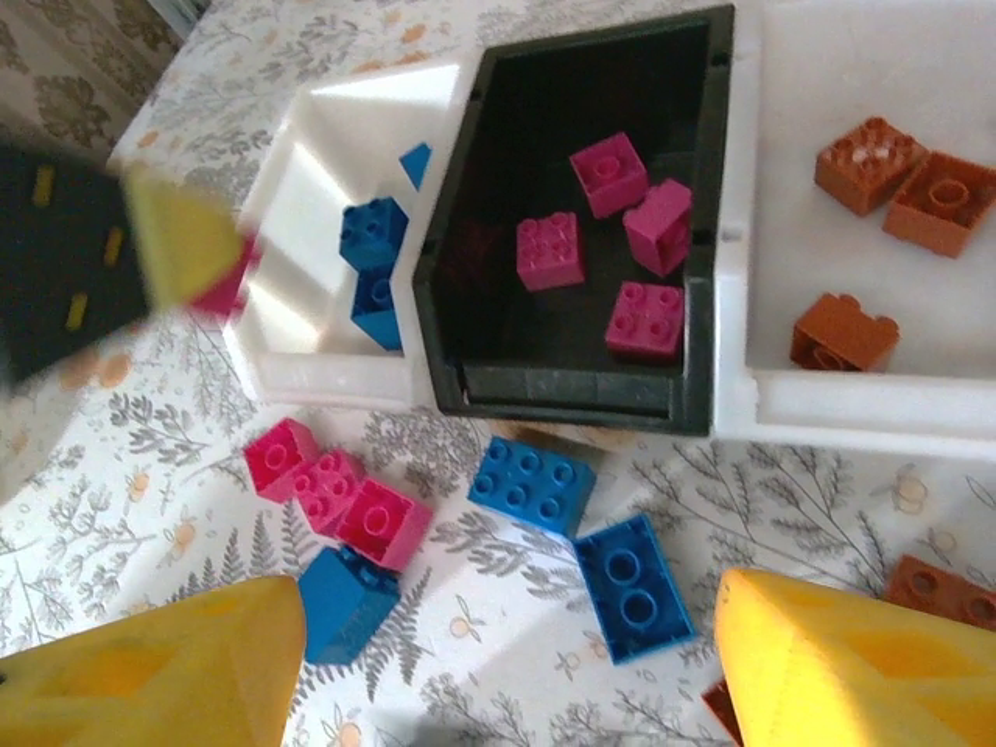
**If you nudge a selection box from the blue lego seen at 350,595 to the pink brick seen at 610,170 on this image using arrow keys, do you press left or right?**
right

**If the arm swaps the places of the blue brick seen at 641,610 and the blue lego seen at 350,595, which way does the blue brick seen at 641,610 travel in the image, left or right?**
left

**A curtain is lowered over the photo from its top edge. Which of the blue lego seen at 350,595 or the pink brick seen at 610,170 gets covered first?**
the pink brick

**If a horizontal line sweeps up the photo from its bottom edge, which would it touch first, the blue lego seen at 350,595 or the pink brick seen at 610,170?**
the blue lego

